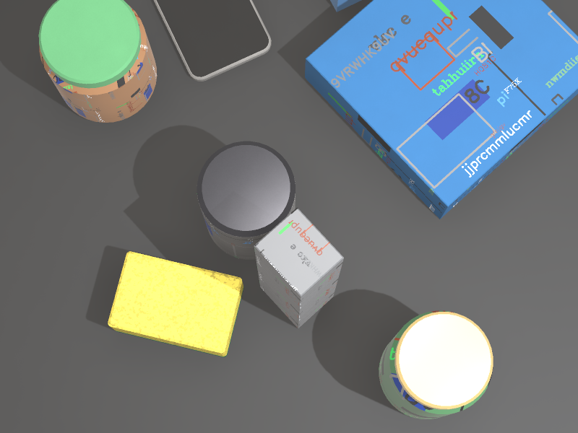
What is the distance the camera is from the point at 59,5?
926 mm

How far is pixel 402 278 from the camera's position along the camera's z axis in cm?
98.7

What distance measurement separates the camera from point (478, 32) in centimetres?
97.6

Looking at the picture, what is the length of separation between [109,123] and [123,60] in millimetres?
108

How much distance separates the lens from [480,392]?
2.758ft

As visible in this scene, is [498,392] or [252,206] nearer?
[252,206]

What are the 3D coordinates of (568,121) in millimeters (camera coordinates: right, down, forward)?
(238, -81, 1014)

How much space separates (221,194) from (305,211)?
12.8cm

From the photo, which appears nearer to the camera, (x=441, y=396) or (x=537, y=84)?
(x=441, y=396)

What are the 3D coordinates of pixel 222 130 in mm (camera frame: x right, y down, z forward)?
(-57, -73, 1012)

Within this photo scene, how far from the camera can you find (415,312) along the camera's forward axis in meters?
0.98

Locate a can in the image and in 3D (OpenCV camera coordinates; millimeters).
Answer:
(245,195), at (-33, -15, 888)

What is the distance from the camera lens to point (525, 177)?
3.296 feet

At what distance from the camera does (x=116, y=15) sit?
3.031 ft

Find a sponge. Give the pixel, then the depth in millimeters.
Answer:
(176, 304), 941 millimeters

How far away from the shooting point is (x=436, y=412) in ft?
2.81

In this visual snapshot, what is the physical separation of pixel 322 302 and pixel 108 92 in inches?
9.33

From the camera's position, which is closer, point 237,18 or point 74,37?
point 74,37

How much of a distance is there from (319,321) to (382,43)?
9.19 inches
